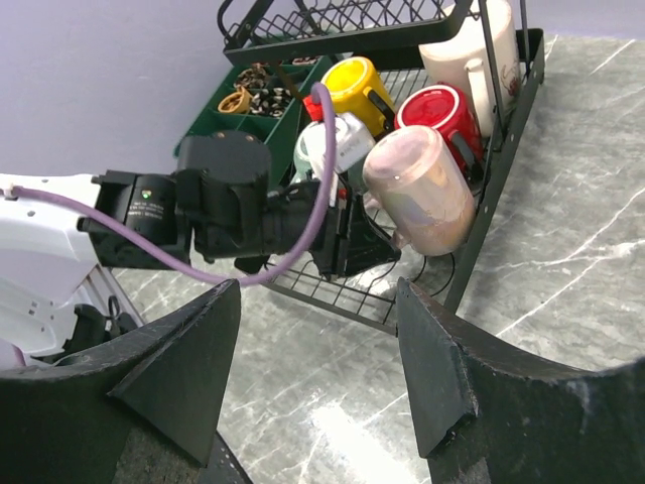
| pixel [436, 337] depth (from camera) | 93 mm. |
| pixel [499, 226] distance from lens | 457 mm. |
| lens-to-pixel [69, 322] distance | 539 mm. |
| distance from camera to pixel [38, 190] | 312 mm. |
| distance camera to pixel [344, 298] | 507 mm. |
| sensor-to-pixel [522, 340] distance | 390 mm. |
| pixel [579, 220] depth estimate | 417 mm. |
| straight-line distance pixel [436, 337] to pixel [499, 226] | 403 mm. |
